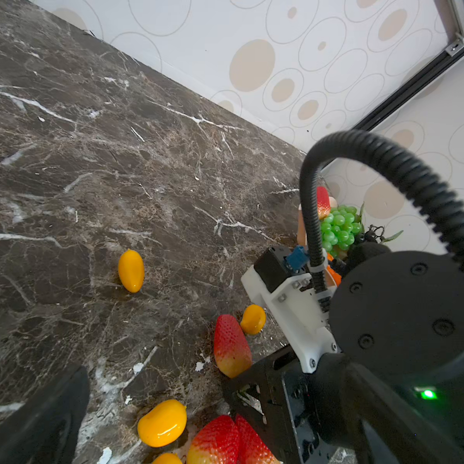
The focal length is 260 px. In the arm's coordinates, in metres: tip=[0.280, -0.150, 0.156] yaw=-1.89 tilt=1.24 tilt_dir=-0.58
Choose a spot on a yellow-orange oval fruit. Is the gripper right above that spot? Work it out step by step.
Yellow-orange oval fruit: at (161, 424)
Spot straight below the gripper: (87, 422)
Gap right in the image ≈ 0.051 m
Gap up in the image ≈ 0.000 m
Image right, in the arm's axes = (cos(yaw), sin(yaw)) = (cos(-1.89), sin(-1.89)) = (-0.314, -0.949)
Image up, in the arm's axes = (-sin(yaw), cos(yaw)) = (0.949, -0.314)
Move = gap right × image right + gap up × image up = 0.051 × (-0.314, -0.949) + 0.000 × (0.949, -0.314) = (-0.016, -0.048) m
Target = tip + move = (0.280, -0.150) + (-0.016, -0.048) = (0.264, -0.198) m
Length of the move = √((-0.016)² + (-0.048)²) = 0.051 m
Lined up (within 0.02 m)? 0.051 ≥ 0.02, so no
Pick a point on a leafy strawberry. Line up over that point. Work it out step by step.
Leafy strawberry: at (213, 448)
Spot straight below the gripper: (87, 422)
Gap right in the image ≈ 0.091 m
Gap up in the image ≈ -0.013 m
Image right, in the arm's axes = (cos(yaw), sin(yaw)) = (cos(-1.89), sin(-1.89)) = (-0.314, -0.949)
Image up, in the arm's axes = (-sin(yaw), cos(yaw)) = (0.949, -0.314)
Move = gap right × image right + gap up × image up = 0.091 × (-0.314, -0.949) + (-0.013) × (0.949, -0.314) = (-0.041, -0.082) m
Target = tip + move = (0.280, -0.150) + (-0.041, -0.082) = (0.239, -0.232) m
Length of the move = √((-0.041)² + (-0.082)²) = 0.092 m
Already lined up (within 0.02 m)? 0.092 ≥ 0.02, so no
